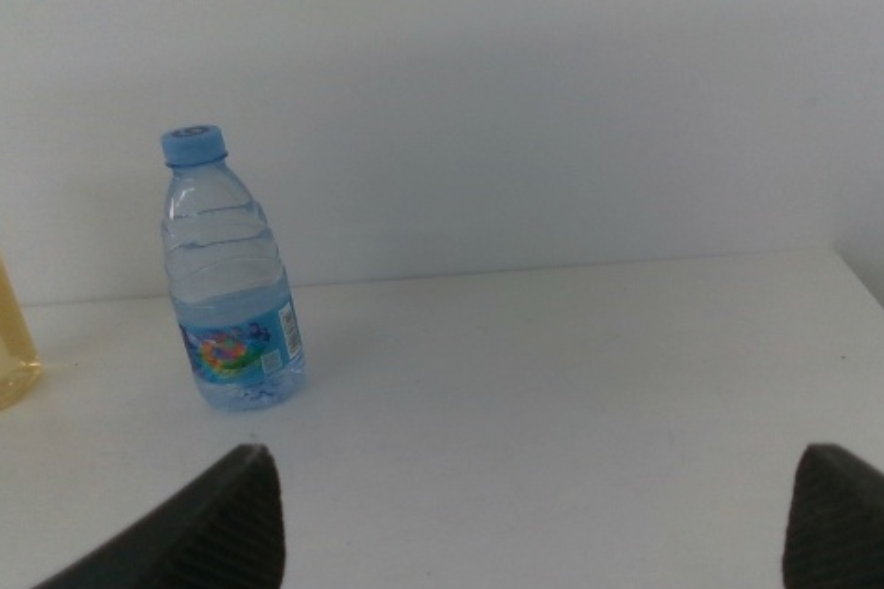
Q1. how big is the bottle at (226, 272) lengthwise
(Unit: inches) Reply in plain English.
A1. Along its longest axis, the bottle at (226, 272) measures 6.6 in.

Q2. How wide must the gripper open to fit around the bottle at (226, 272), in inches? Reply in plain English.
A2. Measured across, the bottle at (226, 272) comes to 2.4 in.

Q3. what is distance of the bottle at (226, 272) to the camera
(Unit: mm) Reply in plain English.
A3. In this image, the depth of the bottle at (226, 272) is roughly 476 mm.

